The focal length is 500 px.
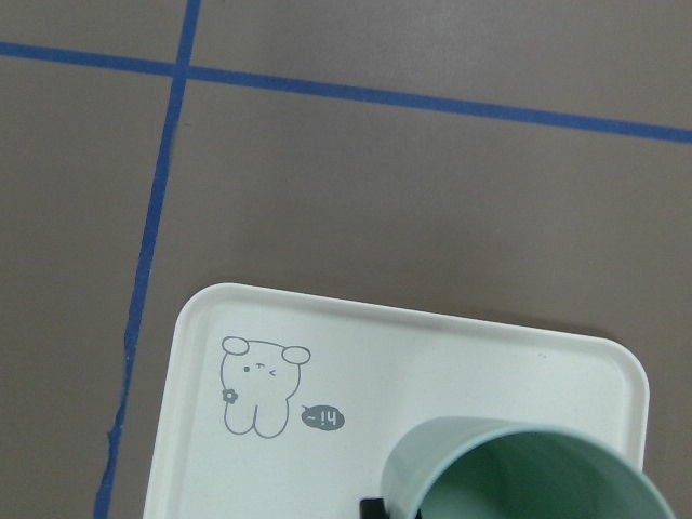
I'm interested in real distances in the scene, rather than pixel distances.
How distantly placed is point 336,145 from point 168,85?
0.420 ft

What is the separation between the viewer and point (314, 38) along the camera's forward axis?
356 mm

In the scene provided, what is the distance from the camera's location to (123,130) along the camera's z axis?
35.4 centimetres

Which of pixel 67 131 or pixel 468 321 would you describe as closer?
pixel 468 321

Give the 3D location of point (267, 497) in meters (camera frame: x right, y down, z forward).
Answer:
(-0.052, 0.159, 0.329)

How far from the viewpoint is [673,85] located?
34.8 cm

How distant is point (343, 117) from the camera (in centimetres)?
35.1

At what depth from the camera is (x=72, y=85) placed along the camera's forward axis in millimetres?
357

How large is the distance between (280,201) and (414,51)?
143 millimetres

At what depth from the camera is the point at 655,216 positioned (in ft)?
1.121

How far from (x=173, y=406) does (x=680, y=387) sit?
13.35 inches

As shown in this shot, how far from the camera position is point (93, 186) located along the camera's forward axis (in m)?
0.351

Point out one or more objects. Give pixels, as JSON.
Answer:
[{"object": "cup", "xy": [520, 476]}]

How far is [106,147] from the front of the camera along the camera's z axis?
0.353 m

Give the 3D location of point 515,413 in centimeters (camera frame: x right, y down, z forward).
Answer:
(11.2, 10.3, 33.0)

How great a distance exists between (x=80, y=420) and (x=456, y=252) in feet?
0.922
